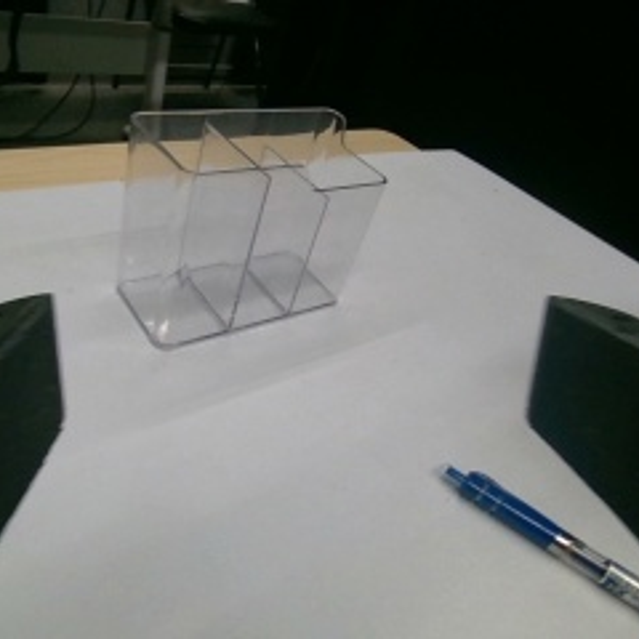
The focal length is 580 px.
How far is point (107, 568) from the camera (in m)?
0.21
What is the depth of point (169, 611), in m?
0.20
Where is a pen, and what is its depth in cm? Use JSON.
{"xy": [480, 488], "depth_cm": 26.6}
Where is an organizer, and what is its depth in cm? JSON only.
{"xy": [251, 193], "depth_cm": 26.0}
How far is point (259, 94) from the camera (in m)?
2.43
